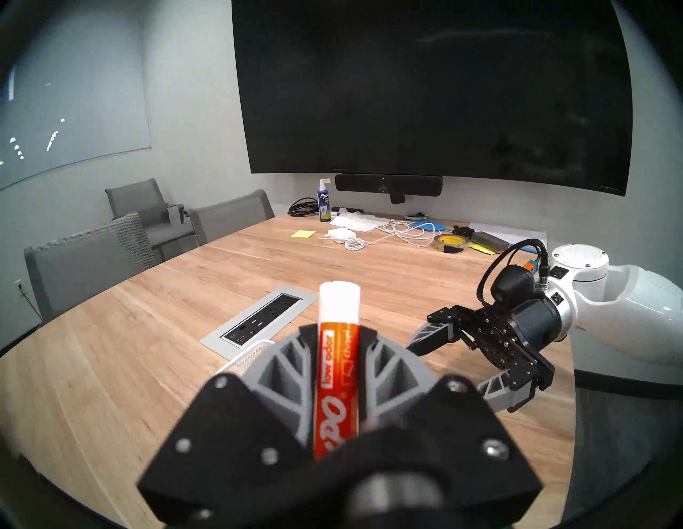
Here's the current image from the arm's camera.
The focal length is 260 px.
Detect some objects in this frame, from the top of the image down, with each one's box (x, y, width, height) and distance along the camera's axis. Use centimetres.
- large black television: [232, 0, 400, 195]; 69.6 cm
- gray mesh chair: [105, 178, 89, 71]; 203.9 cm
- spray bottle: [317, 178, 14, 44]; 117.1 cm
- gray mesh chair: [188, 189, 87, 56]; 105.6 cm
- white paper towel: [331, 209, 59, 23]; 114.0 cm
- white cable: [345, 221, 97, 30]; 101.4 cm
- white paper towel: [469, 223, 78, 24]; 91.0 cm
- white power adapter: [328, 227, 28, 17]; 93.4 cm
- yellow tape roll: [432, 234, 38, 19]; 81.8 cm

